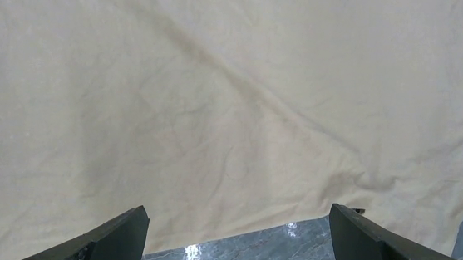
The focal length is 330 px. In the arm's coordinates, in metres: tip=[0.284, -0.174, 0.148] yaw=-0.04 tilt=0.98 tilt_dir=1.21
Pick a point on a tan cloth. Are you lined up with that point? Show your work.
Tan cloth: at (233, 104)
Going straight down, the gripper lands at: (169, 201)
Offset right in the image ≈ 0.056 m
Offset up in the image ≈ 0.086 m
Image right, in the arm's axes = (cos(yaw), sin(yaw)) = (cos(-0.04), sin(-0.04)) = (0.999, -0.040)
Image up, in the arm's axes = (-sin(yaw), cos(yaw)) = (0.040, 0.999)
Move = offset right × image right + offset up × image up = 0.056 × (0.999, -0.040) + 0.086 × (0.040, 0.999) = (0.059, 0.084) m
Target = tip + move = (0.284, -0.174) + (0.059, 0.084) = (0.343, -0.090) m
Length of the move = √(0.059² + 0.084²) = 0.103 m
Lined up (within 0.02 m)? 0.103 ≥ 0.02, so no
